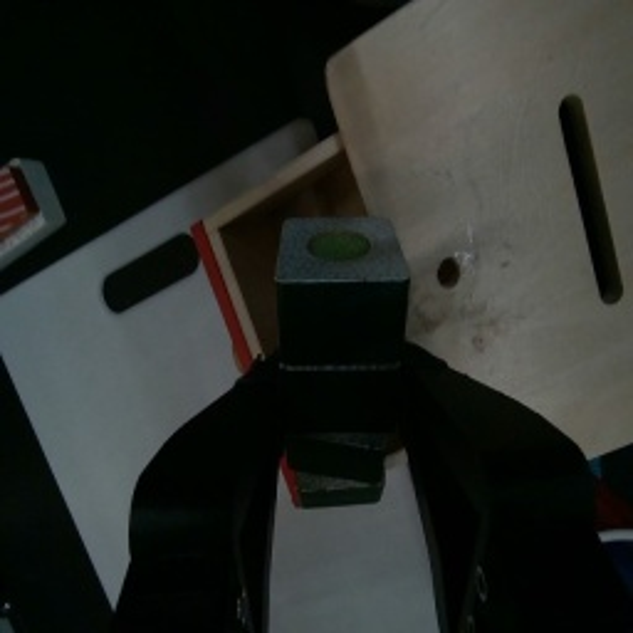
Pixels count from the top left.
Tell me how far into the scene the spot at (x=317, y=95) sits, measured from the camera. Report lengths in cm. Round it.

22 cm

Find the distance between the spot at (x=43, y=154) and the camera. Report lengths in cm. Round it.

24 cm

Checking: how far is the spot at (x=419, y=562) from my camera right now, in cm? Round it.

27 cm

